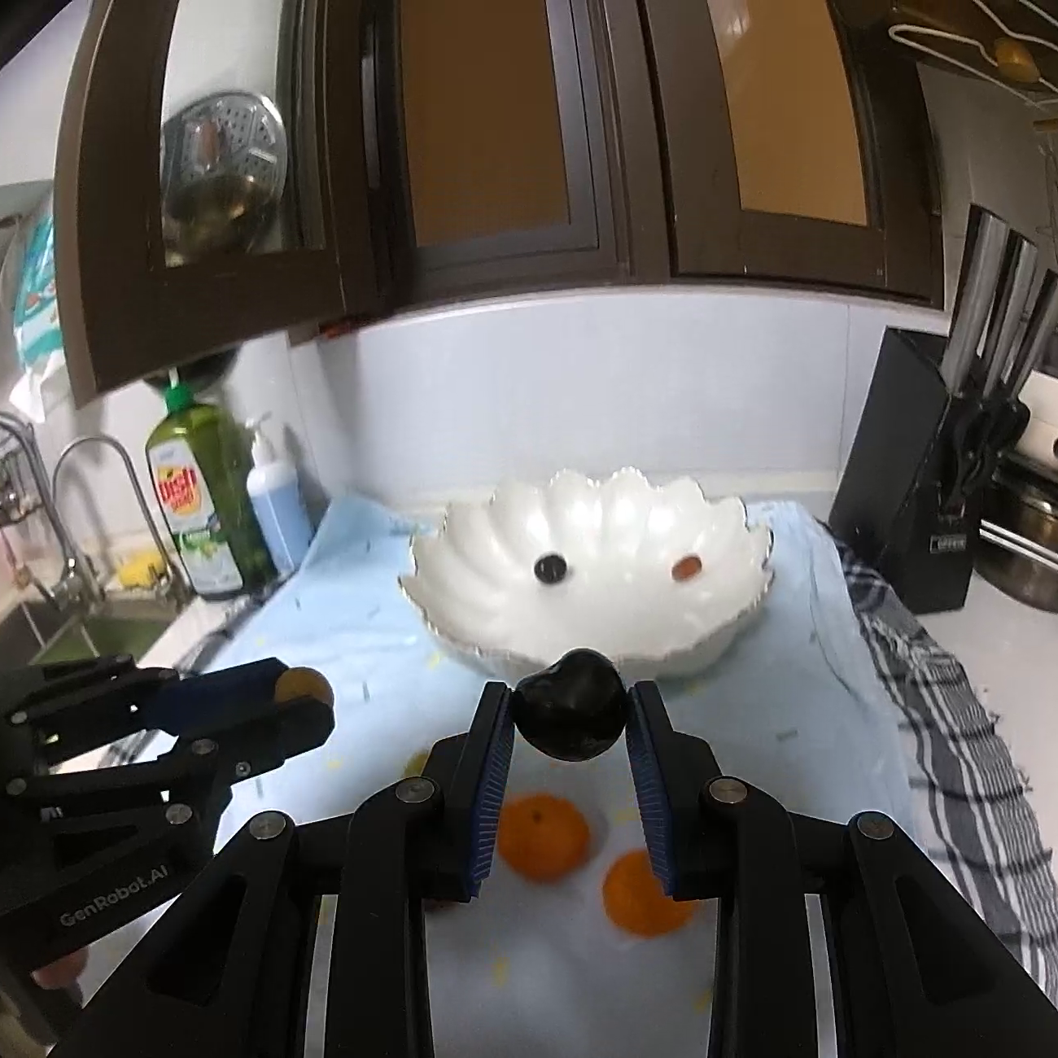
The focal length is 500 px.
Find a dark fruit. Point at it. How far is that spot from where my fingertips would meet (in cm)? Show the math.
Where the fingertips would meet: at (573, 698), depth ~ 12.9 cm
Dark fruit: at (569, 710), depth ~ 11.2 cm
Ahead = object depth - fingertip depth = 11.2 - 12.9 = -1.7 cm
Right of the fingertips ~ -0.1 cm
Down from the fingertips ~ -0.2 cm
Straight-line distance = sqrt(ahead**2 + right**2 + down**2) = sqrt((-1.7)**2 + (-0.1)**2 + (-0.2)**2) = 1.7 cm
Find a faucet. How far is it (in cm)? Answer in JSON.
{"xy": [176, 585], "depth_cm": 48.7}
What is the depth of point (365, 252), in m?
0.416
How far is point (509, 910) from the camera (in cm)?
19.9
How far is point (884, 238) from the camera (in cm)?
40.3
